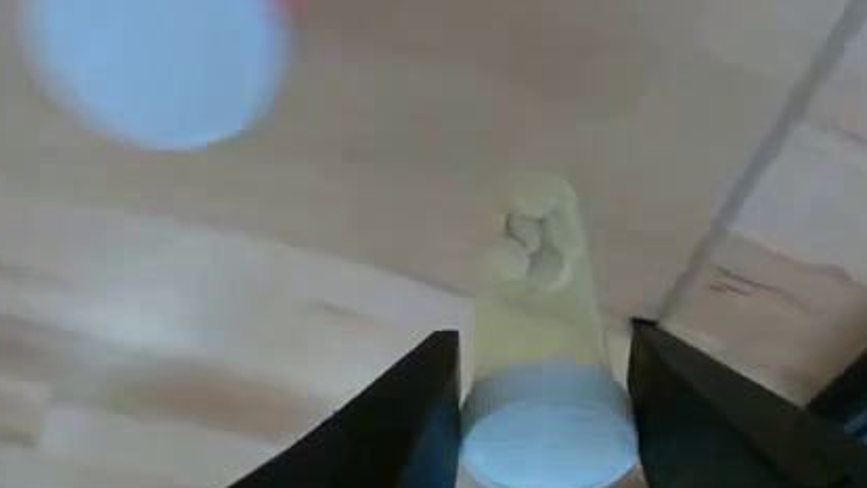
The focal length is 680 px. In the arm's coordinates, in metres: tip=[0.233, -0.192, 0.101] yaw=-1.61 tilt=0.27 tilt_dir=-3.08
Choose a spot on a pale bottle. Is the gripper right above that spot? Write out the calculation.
Pale bottle: at (537, 281)
Where the gripper would land: (547, 358)
Offset right in the image ≈ -0.001 m
Offset up in the image ≈ 0.012 m
Image right, in the arm's axes = (cos(yaw), sin(yaw)) = (cos(-1.61), sin(-1.61)) = (-0.039, -0.999)
Image up, in the arm's axes = (-sin(yaw), cos(yaw)) = (0.999, -0.039)
Move = offset right × image right + offset up × image up = -0.001 × (-0.039, -0.999) + 0.012 × (0.999, -0.039) = (0.012, 0.001) m
New position = tip + move = (0.233, -0.192) + (0.012, 0.001) = (0.245, -0.191) m
Distance to move = √(0.012² + 0.001²) = 0.012 m
Lined up (within 0.02 m)? 0.012 < 0.02, so yes
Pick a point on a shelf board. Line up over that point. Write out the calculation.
Shelf board: at (329, 300)
Where the gripper would land: (547, 358)
Offset right in the image ≈ -0.063 m
Offset up in the image ≈ -0.083 m (measured in the arm's xy plane; from this camera angle, the point appears above the landing spot)
Image right, in the arm's axes = (cos(yaw), sin(yaw)) = (cos(-1.61), sin(-1.61)) = (-0.039, -0.999)
Image up, in the arm's axes = (-sin(yaw), cos(yaw)) = (0.999, -0.039)
Move = offset right × image right + offset up × image up = -0.063 × (-0.039, -0.999) + (-0.083) × (0.999, -0.039) = (-0.080, 0.066) m
New position = tip + move = (0.233, -0.192) + (-0.080, 0.066) = (0.153, -0.126) m
Distance to move = √((-0.080)² + 0.066²) = 0.104 m
Lined up already (within 0.02 m)? 0.104 ≥ 0.02, so no
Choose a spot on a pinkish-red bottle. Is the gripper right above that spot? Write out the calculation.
Pinkish-red bottle: at (164, 17)
Where the gripper would land: (547, 358)
Offset right in the image ≈ -0.046 m
Offset up in the image ≈ 0.055 m
Image right, in the arm's axes = (cos(yaw), sin(yaw)) = (cos(-1.61), sin(-1.61)) = (-0.039, -0.999)
Image up, in the arm's axes = (-sin(yaw), cos(yaw)) = (0.999, -0.039)
Move = offset right × image right + offset up × image up = -0.046 × (-0.039, -0.999) + 0.055 × (0.999, -0.039) = (0.057, 0.044) m
New position = tip + move = (0.233, -0.192) + (0.057, 0.044) = (0.290, -0.148) m
Distance to move = √(0.057² + 0.044²) = 0.072 m
Lined up (within 0.02 m)? 0.072 ≥ 0.02, so no
